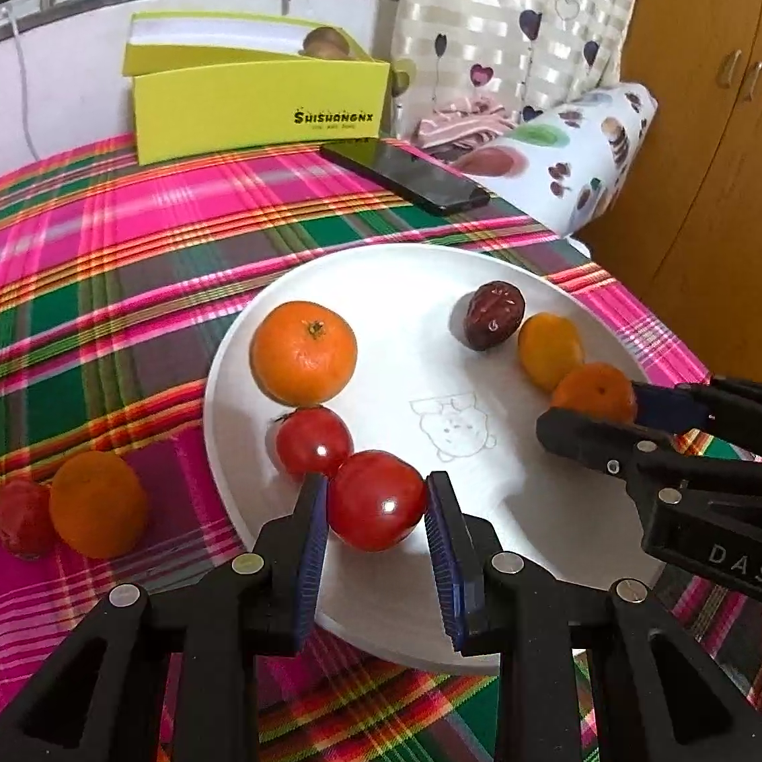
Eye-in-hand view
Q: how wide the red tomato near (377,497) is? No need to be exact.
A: Approx. 26 mm
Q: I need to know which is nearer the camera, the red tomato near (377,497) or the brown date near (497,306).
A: The red tomato
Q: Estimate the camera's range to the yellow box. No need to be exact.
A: Approx. 301 mm
